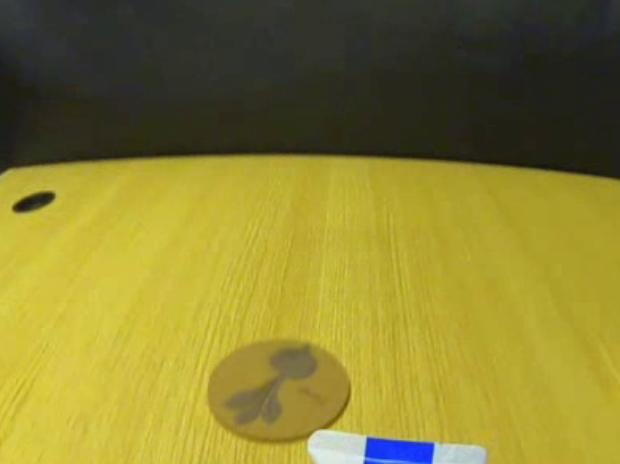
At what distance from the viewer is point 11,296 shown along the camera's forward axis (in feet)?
1.23

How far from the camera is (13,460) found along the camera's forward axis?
0.23m

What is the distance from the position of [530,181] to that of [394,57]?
24.3 cm

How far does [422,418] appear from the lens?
0.25m

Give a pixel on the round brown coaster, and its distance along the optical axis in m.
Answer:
(278,388), 0.276 m

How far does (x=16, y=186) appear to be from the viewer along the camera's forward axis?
0.61 metres

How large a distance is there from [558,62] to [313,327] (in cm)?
49.3

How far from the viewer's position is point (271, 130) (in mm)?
631

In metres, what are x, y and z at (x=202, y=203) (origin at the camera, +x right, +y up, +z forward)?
(-0.112, 0.036, 0.522)

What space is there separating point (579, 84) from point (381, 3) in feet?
0.89

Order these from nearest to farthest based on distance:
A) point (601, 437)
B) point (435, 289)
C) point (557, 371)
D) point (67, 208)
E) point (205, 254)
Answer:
point (601, 437) < point (557, 371) < point (435, 289) < point (205, 254) < point (67, 208)

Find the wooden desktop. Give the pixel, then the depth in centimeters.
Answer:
(16,410), 26.0 centimeters

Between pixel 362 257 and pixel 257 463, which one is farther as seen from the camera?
pixel 362 257

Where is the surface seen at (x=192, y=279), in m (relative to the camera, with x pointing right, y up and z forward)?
(-0.092, -0.039, 0.390)

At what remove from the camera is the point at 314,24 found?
55.6 centimetres

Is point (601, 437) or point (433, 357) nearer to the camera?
point (601, 437)

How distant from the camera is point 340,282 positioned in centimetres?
38.3

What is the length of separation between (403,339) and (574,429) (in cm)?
12.8

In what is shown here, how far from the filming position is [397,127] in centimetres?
62.3
